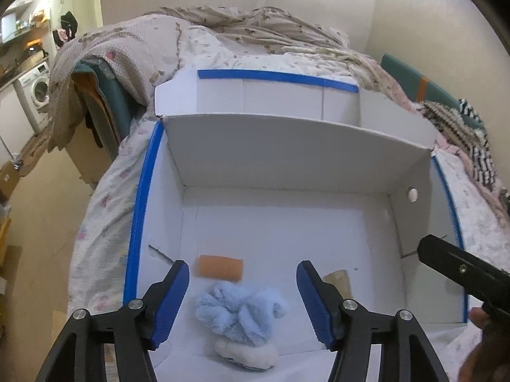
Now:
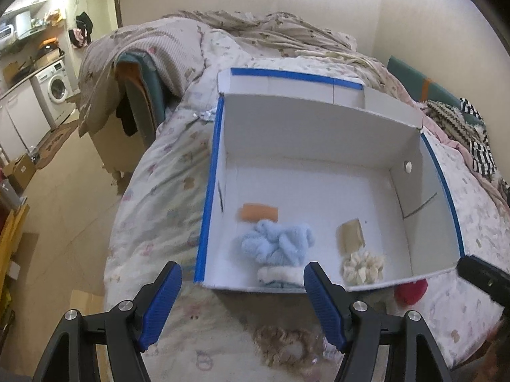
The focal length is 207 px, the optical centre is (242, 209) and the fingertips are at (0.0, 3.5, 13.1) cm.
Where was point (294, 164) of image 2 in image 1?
[269, 196]
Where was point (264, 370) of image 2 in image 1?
out of view
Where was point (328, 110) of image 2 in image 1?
[312, 129]
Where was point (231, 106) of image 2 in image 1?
[177, 130]
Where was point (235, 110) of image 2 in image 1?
[184, 134]
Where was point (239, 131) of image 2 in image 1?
[193, 160]
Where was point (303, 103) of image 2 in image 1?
[275, 122]
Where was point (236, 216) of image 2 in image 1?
[194, 269]
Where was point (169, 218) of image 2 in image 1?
[122, 266]
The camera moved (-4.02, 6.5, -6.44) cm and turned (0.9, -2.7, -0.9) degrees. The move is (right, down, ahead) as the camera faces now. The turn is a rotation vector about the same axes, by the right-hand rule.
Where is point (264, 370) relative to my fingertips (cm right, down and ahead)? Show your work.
Same point in image 1: out of view, so can't triangulate
Depth by eye: about 18.7 cm
Right of the camera: about 2.5 cm
Down from the camera: about 18.9 cm
Offset = (right, down, depth) - fingertips = (2.5, 18.9, 18.7) - (0.0, 3.5, 13.1) = (2.5, 15.4, 5.6) cm
Between the fingers? no
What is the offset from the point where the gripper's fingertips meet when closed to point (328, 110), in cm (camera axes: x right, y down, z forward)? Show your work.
Same point in image 1: (312, 129)
Lens distortion: too large to triangulate
Depth by eye: about 24.7 cm
Right of the camera: about 11.9 cm
Down from the camera: about -13.7 cm
Offset = (right, down, depth) - fingertips = (11.9, -13.7, 24.7) - (0.0, 3.5, 13.1) = (11.9, -17.2, 11.6) cm
Between the fingers? no
